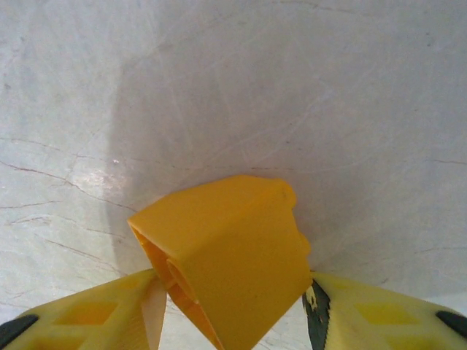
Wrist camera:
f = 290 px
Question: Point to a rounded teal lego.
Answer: This image doesn't seem to have a rounded teal lego in it.

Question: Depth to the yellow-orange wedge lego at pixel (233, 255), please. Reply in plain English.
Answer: About 6.0 cm from the camera.

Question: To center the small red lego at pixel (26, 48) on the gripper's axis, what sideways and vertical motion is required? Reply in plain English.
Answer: This image doesn't seem to have a small red lego in it.

